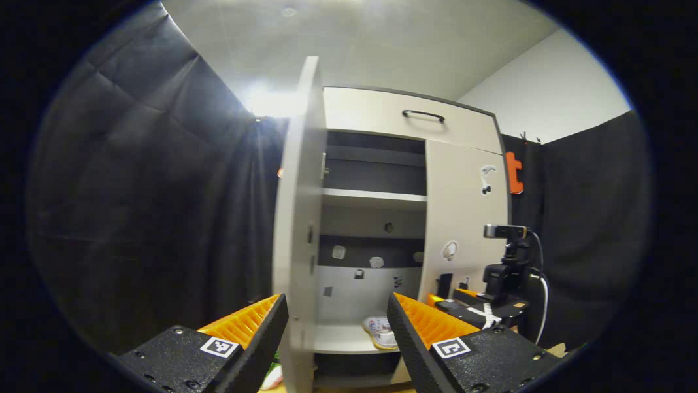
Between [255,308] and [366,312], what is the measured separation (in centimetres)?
64.5

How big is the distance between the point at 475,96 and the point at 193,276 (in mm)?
2642

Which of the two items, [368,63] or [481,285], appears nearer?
[481,285]

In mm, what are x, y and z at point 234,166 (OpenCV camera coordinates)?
(-514, -157, 832)

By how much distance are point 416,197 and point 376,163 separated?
0.317 metres

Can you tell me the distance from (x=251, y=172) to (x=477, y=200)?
899mm

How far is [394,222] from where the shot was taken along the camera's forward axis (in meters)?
0.666

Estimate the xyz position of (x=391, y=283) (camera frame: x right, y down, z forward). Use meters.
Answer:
(0.147, 0.331, 0.639)

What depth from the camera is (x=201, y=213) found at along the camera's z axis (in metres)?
0.597

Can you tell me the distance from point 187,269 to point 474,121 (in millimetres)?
985

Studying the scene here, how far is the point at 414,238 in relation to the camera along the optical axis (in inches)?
26.14

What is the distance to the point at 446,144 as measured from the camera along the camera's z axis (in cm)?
43.3

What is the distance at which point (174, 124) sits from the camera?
42.1 cm

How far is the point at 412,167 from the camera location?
0.698 m

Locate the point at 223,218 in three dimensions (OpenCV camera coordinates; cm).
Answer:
(-50.3, 9.6, 72.5)

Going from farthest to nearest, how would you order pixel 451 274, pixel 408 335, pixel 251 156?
pixel 251 156 > pixel 451 274 > pixel 408 335

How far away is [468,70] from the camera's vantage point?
56.42 inches

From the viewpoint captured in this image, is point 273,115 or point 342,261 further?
point 273,115

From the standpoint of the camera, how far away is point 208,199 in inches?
25.21

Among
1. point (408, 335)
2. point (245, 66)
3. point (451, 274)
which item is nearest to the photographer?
point (408, 335)

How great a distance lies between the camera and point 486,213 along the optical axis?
0.416 meters

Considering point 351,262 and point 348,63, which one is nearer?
point 351,262

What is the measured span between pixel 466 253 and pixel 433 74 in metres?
1.978
